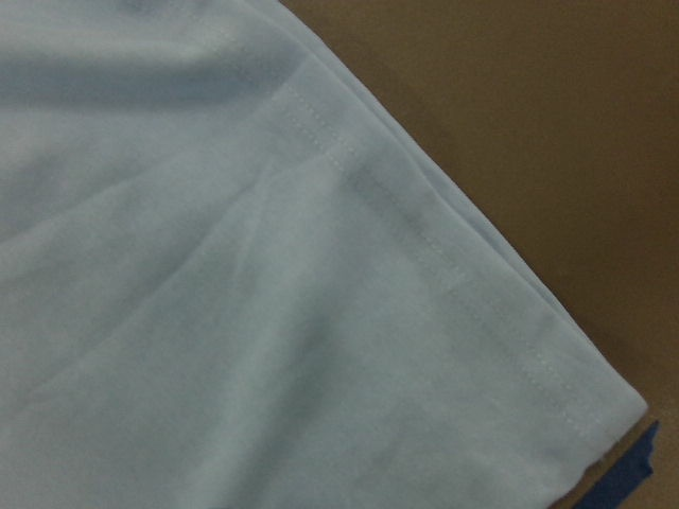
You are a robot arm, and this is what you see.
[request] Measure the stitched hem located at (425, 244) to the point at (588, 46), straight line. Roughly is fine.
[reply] 9 centimetres
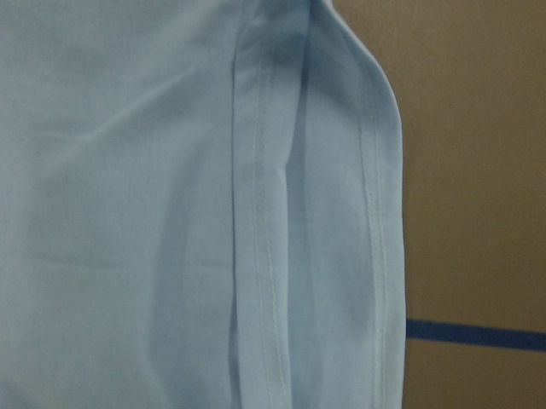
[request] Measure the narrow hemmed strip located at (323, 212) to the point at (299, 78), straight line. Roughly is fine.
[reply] 7 centimetres
